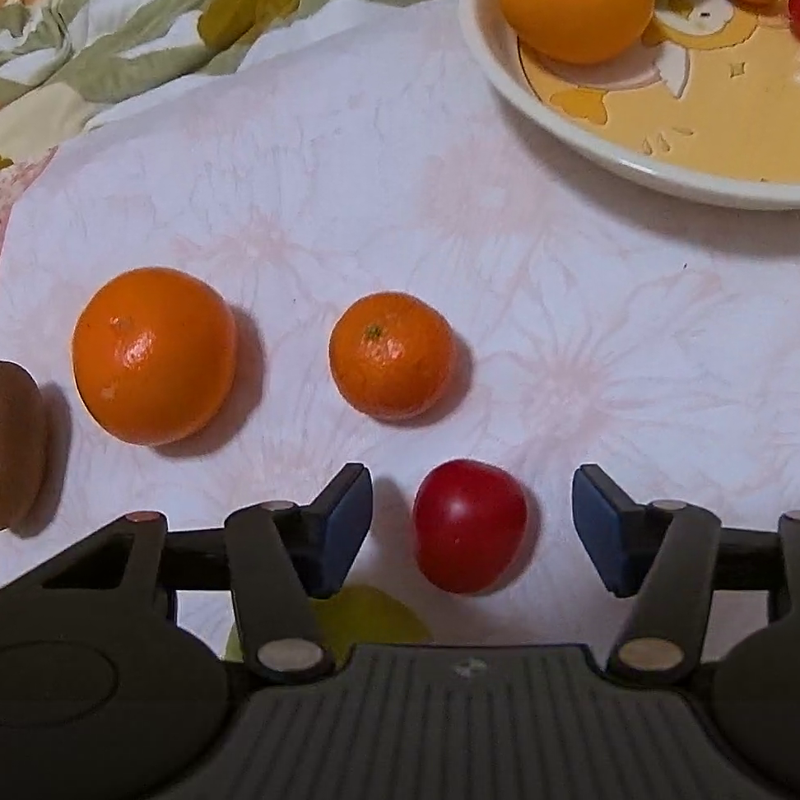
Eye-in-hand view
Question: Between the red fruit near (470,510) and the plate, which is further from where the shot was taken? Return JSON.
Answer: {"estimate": "plate"}

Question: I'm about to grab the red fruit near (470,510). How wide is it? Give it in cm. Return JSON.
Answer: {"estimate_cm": 2.7}

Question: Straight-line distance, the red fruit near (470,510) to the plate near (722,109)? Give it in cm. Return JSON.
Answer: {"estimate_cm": 17.1}

